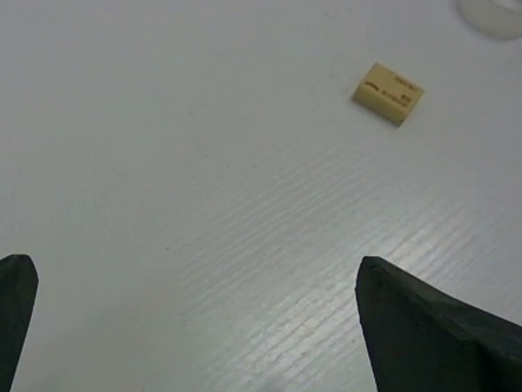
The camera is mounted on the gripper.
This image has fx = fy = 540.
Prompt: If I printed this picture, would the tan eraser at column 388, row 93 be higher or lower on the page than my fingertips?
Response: higher

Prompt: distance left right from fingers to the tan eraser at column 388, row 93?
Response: right by 10.2 centimeters

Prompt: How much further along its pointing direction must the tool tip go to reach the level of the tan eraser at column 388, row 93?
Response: 15.5 centimeters

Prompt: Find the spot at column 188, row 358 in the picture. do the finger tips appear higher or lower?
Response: higher

